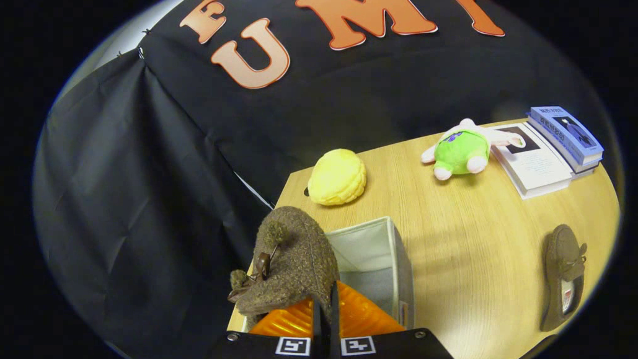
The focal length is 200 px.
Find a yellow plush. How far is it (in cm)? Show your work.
Pixel: (336, 183)
Opposite edges: (310, 177), (365, 177)
Size in pixels = 365 − 310 = 55 px
True size ≈ 13.6 cm
Distance = focal length × true size ÷ size in pixels = 200 × 13.6 ÷ 55 = 49.5 cm
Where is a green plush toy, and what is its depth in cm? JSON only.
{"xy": [457, 154], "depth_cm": 34.3}
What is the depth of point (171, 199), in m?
0.665
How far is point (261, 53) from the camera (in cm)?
50.1
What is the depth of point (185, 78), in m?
0.577
